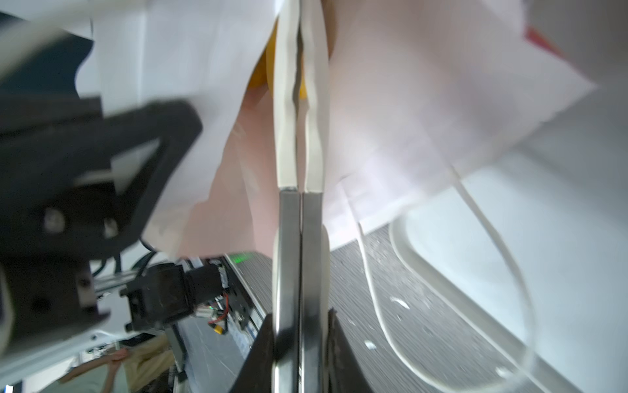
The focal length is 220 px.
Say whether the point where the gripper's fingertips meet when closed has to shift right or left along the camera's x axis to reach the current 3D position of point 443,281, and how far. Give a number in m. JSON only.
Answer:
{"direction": "right", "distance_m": 0.111}

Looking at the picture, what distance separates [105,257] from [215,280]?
318 mm

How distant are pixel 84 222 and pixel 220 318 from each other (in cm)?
38.0

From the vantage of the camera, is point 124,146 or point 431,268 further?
point 431,268

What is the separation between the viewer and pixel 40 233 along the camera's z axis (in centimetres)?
8.3

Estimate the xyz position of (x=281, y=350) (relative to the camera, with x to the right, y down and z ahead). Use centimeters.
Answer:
(-0.6, 4.7, 7.3)

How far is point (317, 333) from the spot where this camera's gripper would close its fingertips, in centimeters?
2.3

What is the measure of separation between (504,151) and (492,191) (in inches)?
0.97

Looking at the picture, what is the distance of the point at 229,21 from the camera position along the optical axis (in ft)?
0.247

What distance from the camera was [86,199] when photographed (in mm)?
98

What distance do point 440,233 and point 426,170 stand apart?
47 mm

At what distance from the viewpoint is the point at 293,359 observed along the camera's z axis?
0.237ft

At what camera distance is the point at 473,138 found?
150 millimetres

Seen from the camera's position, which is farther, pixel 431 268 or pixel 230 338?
pixel 230 338

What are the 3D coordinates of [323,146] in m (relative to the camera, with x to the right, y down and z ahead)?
(0.008, -0.016, 0.074)

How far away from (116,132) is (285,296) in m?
0.080

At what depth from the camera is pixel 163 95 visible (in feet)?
0.274

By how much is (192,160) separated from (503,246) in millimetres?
199

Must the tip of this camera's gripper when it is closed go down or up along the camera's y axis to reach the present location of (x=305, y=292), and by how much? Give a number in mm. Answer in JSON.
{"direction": "up", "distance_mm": 20}

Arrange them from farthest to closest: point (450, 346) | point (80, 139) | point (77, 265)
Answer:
1. point (450, 346)
2. point (77, 265)
3. point (80, 139)

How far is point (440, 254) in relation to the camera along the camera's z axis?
17.2 centimetres

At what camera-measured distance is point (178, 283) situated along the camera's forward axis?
1.175 ft

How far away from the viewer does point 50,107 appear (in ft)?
0.243

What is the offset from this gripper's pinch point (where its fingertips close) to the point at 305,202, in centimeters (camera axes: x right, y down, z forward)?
(0.3, -4.9, -1.8)

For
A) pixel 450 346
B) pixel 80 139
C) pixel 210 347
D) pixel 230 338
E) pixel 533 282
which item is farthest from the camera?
pixel 210 347

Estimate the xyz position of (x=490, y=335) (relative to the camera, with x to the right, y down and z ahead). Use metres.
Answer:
(0.130, 0.088, 0.150)

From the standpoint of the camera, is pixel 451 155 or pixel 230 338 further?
pixel 230 338
